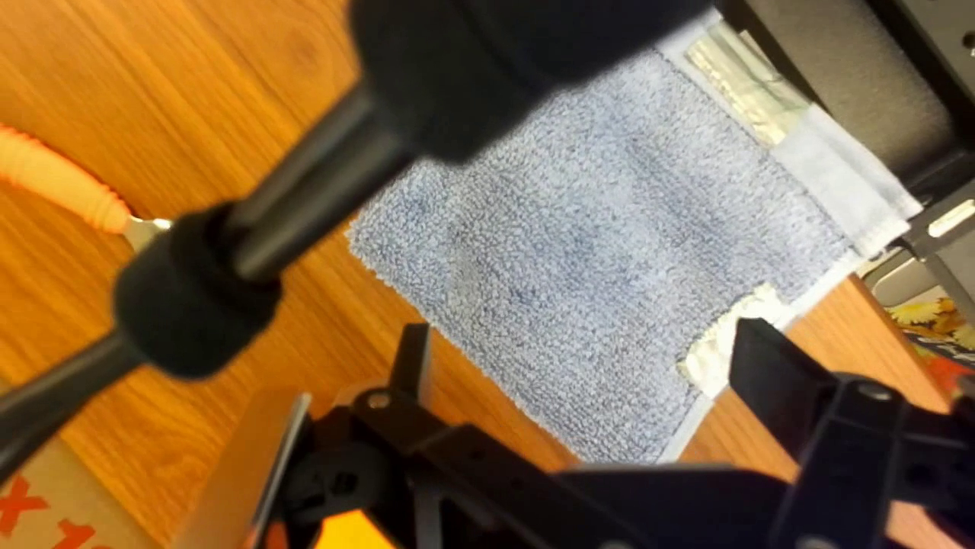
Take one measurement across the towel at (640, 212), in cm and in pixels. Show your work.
Actual size: about 15.1 cm
Edge pixels: (481, 369), (740, 115)
Size in pixels = sqrt((740 - 481)^2 + (369 - 115)^2) = 363 px
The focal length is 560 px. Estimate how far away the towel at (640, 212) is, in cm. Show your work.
Distance from the camera = focal length * actual size / size in pixels = 560 * 15.1 / 363 = 23.3 cm
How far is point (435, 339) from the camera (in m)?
0.25
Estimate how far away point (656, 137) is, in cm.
23.0
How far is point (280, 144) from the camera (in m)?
0.24
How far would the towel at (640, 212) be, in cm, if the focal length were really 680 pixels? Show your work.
Distance from the camera = focal length * actual size / size in pixels = 680 * 15.1 / 363 = 28.3 cm
